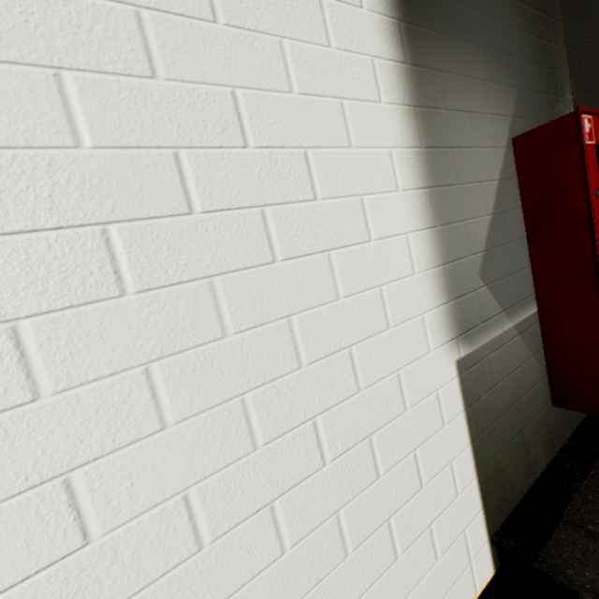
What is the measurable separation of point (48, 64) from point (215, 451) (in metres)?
0.96

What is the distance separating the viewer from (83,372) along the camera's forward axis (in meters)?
0.65

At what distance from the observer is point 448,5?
1.39 m

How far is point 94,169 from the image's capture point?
67cm

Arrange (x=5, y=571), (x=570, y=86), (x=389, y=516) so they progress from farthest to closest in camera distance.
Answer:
(x=570, y=86) → (x=389, y=516) → (x=5, y=571)

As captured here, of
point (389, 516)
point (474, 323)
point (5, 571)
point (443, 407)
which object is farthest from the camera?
point (474, 323)

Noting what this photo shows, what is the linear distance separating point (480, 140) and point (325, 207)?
1.08 metres

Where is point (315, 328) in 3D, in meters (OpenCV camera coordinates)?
(0.05, 0.09, 0.96)

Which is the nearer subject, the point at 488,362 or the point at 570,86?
the point at 488,362

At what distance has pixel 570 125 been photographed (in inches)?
57.1

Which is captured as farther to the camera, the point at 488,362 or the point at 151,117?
the point at 488,362

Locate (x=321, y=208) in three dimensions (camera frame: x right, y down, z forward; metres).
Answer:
(0.07, -0.30, 0.98)

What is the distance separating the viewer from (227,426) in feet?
2.65

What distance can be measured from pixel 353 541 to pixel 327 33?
1.73m

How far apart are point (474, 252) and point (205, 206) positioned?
126cm

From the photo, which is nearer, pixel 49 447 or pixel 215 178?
pixel 49 447

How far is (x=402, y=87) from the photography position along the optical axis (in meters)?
1.21

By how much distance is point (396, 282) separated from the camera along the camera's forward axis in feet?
3.80

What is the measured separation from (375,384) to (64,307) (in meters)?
0.94

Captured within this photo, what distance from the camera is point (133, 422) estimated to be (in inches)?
27.3

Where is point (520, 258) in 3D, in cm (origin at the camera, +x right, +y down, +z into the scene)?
(124, -23, 168)

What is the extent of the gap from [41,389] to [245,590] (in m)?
0.75

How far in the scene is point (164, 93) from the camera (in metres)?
0.75
